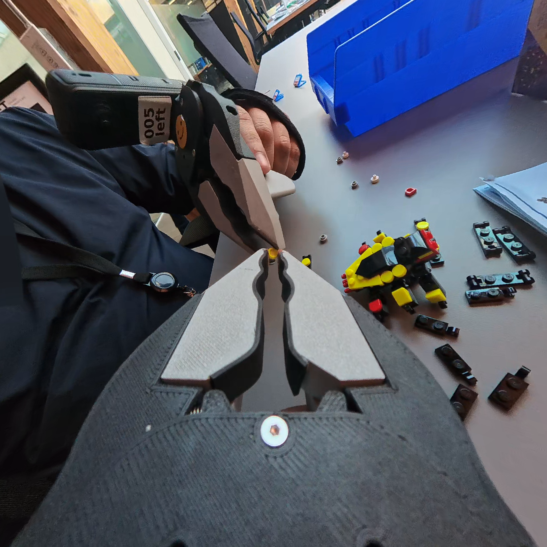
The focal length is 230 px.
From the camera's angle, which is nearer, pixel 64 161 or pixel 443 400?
pixel 443 400

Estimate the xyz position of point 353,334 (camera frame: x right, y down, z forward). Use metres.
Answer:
(0.027, 0.021, 0.078)

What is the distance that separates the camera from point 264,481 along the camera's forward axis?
43mm

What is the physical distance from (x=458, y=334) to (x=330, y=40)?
1.600ft

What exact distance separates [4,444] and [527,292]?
0.427 m

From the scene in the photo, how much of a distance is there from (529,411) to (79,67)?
1.176 metres

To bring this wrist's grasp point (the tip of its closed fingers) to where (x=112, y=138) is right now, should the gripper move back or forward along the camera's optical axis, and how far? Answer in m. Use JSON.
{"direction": "forward", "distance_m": 0.024}

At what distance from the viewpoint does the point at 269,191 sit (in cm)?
15.9

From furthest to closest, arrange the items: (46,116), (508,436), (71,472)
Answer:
(46,116), (508,436), (71,472)

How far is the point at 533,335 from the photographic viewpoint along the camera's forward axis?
0.120 m

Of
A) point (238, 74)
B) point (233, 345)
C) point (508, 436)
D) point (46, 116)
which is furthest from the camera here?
point (238, 74)

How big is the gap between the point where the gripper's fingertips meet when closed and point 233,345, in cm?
8.8

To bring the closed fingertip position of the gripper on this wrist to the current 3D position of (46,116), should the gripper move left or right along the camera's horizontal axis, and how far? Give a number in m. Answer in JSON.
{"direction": "left", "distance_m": 0.322}

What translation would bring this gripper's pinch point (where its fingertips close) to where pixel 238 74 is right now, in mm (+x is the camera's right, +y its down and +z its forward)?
(-137, -764, 746)

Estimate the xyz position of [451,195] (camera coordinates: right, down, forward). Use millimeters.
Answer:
(150, -66, 194)

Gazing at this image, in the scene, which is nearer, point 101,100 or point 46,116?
point 101,100

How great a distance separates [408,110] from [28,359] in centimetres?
50.9

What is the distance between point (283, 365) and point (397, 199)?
183 millimetres

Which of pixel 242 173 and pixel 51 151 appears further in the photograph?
pixel 51 151

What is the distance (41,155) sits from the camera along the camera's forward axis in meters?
0.289

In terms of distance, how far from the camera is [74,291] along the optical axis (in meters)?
0.255

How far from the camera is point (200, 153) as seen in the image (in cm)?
18.9

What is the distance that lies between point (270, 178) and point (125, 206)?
0.264 metres

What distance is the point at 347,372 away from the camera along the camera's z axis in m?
0.066

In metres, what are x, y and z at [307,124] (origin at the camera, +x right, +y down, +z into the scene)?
(0.063, -0.276, 0.426)

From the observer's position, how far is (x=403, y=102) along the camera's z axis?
11.39 inches

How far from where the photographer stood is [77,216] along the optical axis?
28.1 centimetres
